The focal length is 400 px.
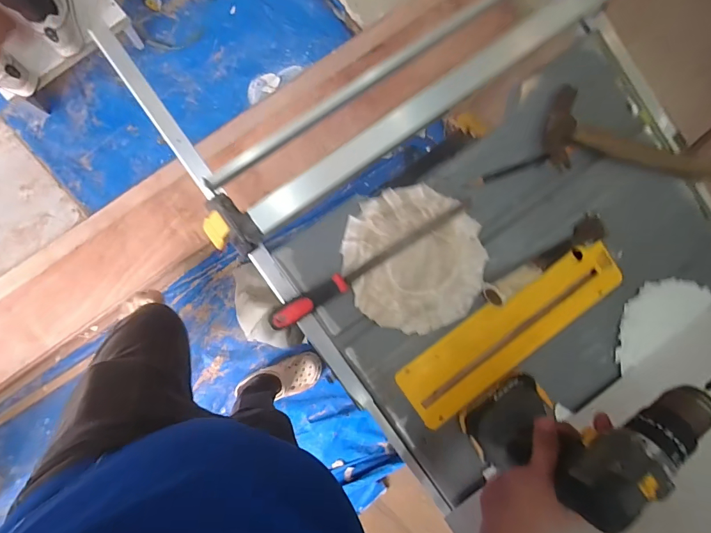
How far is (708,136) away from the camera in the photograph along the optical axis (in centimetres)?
156.0

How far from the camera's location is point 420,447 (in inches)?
21.46

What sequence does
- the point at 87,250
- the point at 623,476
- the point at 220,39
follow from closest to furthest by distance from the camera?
the point at 623,476 → the point at 87,250 → the point at 220,39

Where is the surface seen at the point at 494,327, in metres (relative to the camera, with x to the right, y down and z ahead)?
(0.190, 0.084, 0.559)

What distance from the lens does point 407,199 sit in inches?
21.03

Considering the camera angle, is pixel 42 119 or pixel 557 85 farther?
pixel 42 119

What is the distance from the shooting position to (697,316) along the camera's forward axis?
0.605 metres

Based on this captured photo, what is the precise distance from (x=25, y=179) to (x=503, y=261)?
4.703ft

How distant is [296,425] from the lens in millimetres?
1340

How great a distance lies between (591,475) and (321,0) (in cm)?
157.9

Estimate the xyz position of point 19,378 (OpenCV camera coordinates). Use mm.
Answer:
(-1027, 343, 1184)

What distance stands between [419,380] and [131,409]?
37.1cm

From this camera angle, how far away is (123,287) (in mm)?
1235

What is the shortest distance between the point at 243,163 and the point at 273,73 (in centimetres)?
108.0

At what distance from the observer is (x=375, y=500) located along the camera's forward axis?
55.90 inches

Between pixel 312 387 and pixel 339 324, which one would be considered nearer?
pixel 339 324

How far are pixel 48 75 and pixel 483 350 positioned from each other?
1.328 meters

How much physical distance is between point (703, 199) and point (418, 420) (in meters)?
0.529

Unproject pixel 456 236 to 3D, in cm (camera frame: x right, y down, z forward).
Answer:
(13.3, -4.0, 53.7)

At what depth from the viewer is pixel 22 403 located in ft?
4.007

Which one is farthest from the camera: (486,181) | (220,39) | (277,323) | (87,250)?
(220,39)

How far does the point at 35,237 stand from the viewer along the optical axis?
122.8cm

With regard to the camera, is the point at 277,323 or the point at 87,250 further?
the point at 87,250
